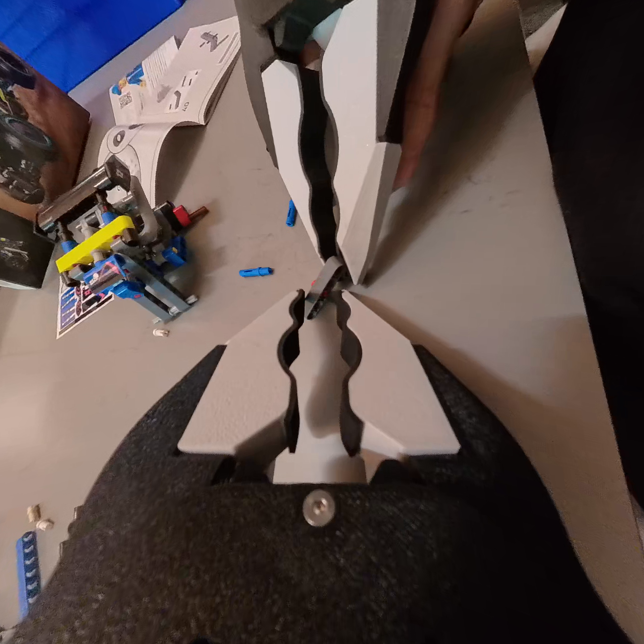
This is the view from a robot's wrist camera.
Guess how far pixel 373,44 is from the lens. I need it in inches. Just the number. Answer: 3.5
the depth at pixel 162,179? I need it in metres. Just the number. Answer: 0.262
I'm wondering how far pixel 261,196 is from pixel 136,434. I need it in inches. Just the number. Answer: 7.2
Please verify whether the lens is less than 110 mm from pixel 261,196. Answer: no
